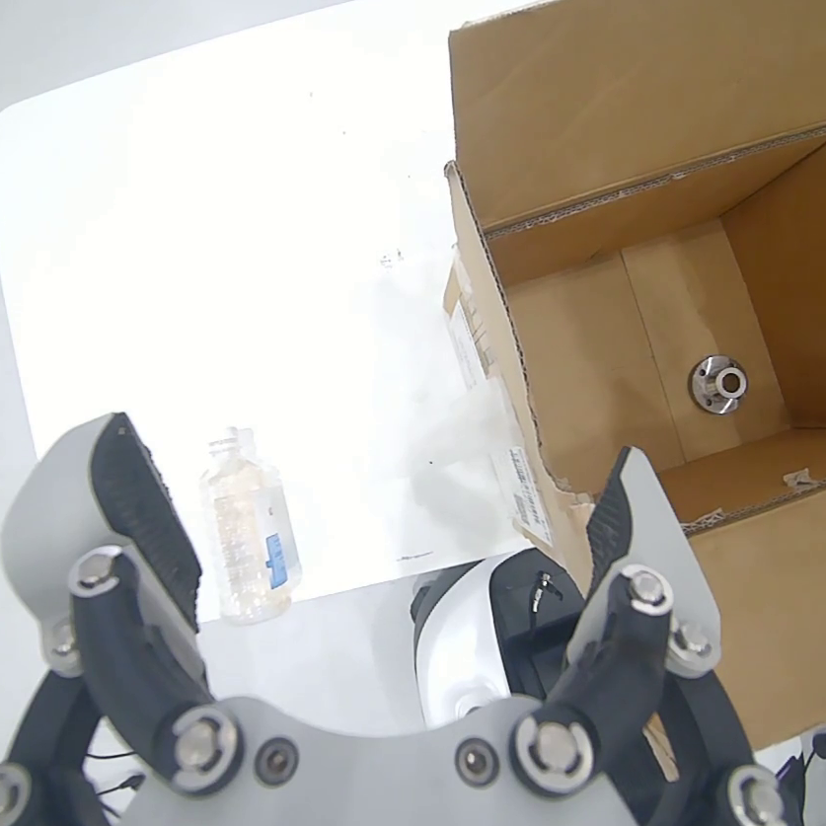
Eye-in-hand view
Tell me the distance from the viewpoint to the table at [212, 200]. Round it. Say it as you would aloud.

Forty-eight centimetres.

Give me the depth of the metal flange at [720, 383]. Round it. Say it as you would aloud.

Forty-four centimetres.

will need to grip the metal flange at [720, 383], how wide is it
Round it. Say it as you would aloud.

Five centimetres.

